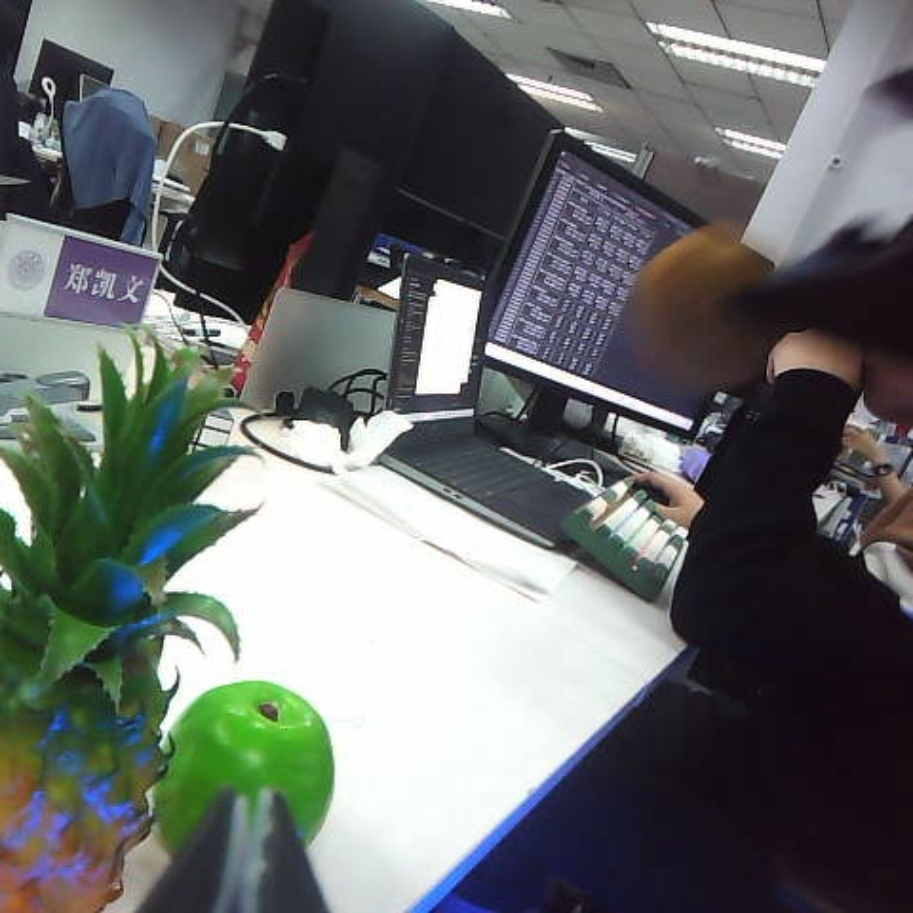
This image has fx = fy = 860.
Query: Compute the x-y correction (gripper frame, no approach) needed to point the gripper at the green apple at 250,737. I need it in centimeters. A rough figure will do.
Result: Shift 3 cm to the left and 19 cm down.
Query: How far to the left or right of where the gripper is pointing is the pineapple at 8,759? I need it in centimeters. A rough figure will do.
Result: Should be 9 cm to the left.
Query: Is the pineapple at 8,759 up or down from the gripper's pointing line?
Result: In the gripper frame, the vertical direction toward the pineapple at 8,759 is down.
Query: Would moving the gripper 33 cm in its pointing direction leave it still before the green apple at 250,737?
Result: No
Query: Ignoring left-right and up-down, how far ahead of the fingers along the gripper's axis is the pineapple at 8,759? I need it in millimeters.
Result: 111 mm more.
